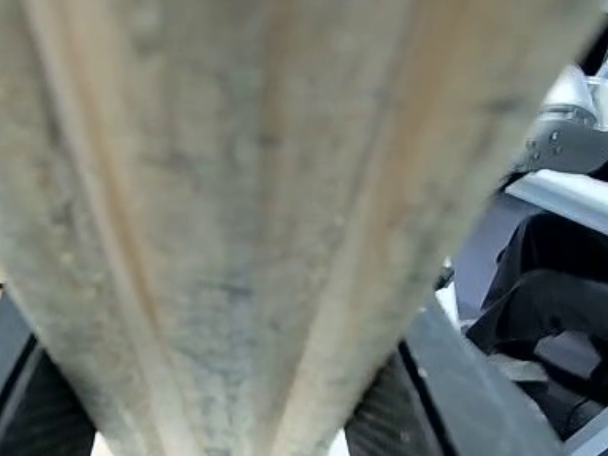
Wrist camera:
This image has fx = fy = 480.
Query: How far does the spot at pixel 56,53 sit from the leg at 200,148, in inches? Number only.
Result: 0.5
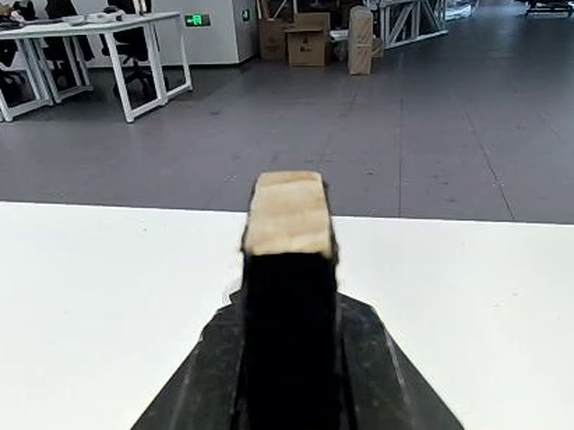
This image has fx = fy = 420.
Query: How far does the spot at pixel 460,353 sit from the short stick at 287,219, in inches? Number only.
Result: 9.2
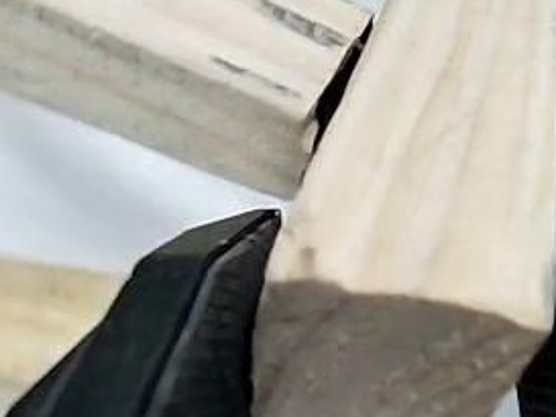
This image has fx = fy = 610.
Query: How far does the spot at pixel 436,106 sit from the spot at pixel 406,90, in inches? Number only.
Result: 0.2
